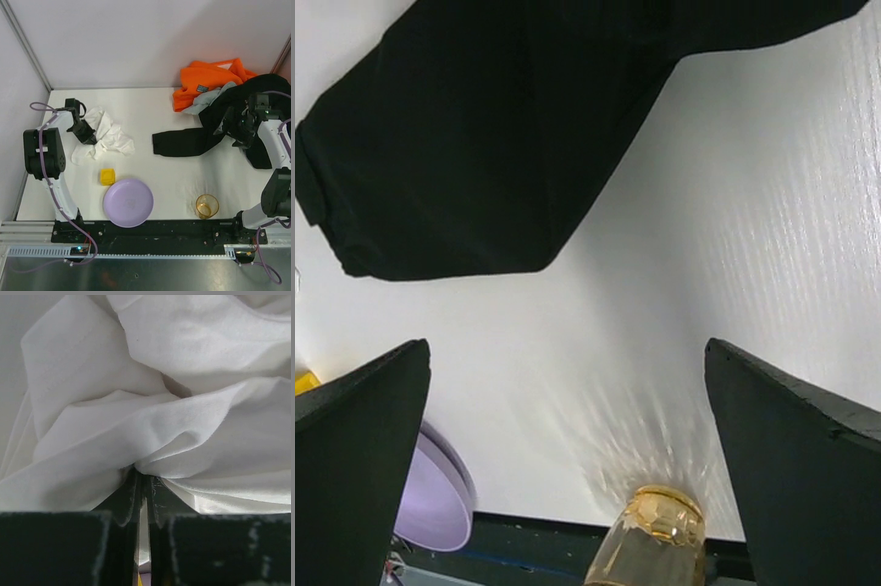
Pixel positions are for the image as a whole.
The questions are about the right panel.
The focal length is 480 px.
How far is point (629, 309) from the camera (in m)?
0.305
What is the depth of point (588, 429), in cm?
37.8
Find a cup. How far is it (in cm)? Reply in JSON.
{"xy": [650, 539], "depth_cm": 34.0}
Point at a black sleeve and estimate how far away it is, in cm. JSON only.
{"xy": [516, 148], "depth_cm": 24.9}
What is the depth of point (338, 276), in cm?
41.8
